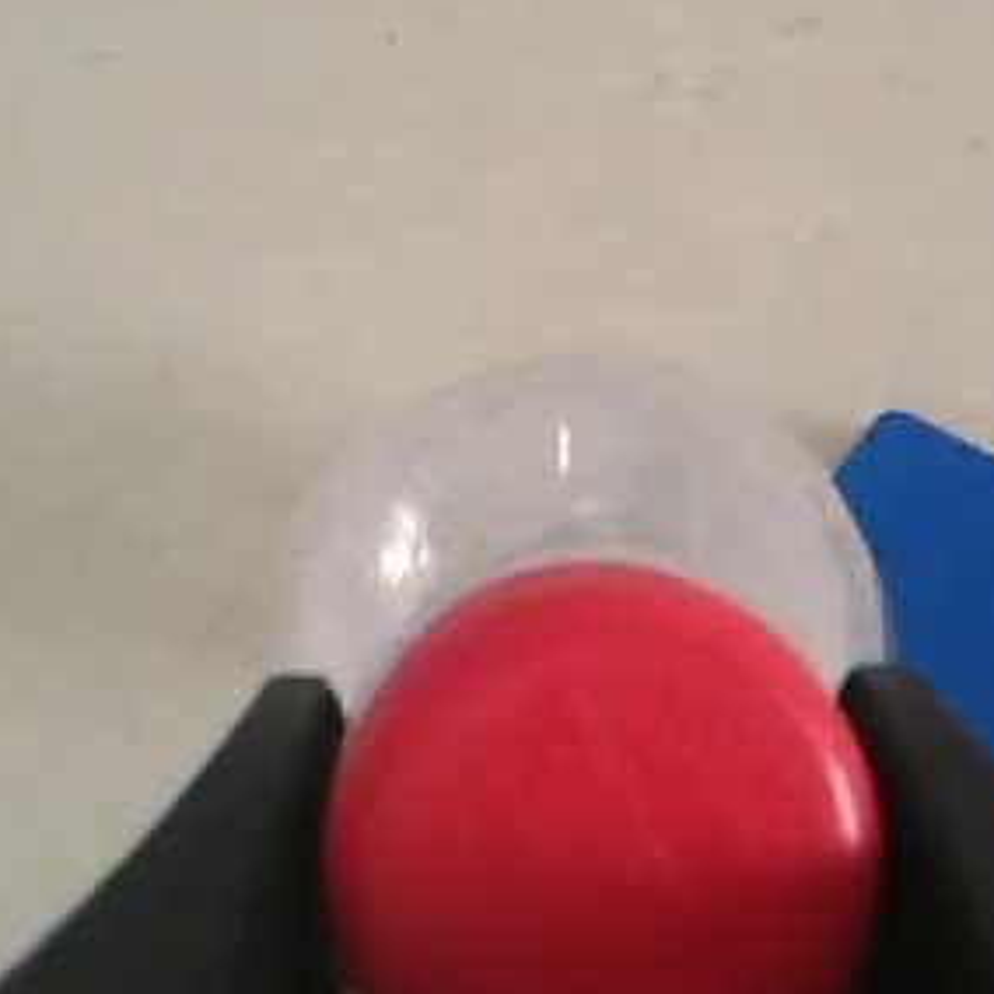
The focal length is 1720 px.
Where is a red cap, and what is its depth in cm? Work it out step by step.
Pixel: (603, 820)
Endpoints: (338, 789), (869, 929)
Size in the image = √((869 − 338)² + (929 − 789)²) = 549 px
True size ≈ 3.1 cm
Distance from the camera = focal length × true size / size in the image = 1720 × 3.1 / 549 = 9.7 cm
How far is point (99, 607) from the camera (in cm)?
37.7
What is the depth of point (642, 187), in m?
0.406
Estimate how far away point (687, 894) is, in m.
0.096
